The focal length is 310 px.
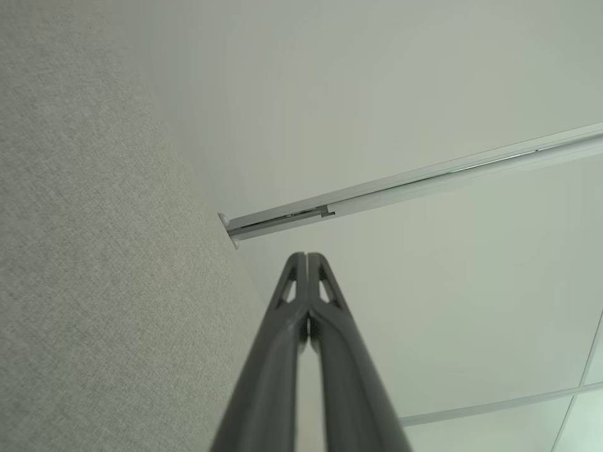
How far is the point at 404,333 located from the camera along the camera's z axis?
37.66 inches

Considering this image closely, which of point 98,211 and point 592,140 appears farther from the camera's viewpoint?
point 592,140

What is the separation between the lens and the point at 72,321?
0.183 metres

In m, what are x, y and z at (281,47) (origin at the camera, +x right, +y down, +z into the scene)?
(-0.037, -0.330, 0.577)

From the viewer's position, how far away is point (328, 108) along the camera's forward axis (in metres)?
0.635

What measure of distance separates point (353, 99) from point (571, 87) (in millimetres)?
478

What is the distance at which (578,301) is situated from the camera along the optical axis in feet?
3.052

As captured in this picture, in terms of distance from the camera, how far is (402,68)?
0.606 meters

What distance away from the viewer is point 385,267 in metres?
0.831

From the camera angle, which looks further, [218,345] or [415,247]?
[415,247]

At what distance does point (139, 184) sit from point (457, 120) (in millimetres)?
642

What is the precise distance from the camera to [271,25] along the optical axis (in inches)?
22.04

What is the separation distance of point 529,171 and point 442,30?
0.397 metres

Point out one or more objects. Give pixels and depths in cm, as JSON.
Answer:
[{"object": "pale rail", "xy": [463, 170], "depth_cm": 71.5}]

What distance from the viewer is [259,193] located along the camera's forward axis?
2.341ft

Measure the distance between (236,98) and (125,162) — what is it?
382 mm

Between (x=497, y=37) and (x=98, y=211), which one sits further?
(x=497, y=37)

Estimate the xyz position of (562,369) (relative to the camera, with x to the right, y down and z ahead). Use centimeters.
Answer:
(101.9, 56.0, 109.4)
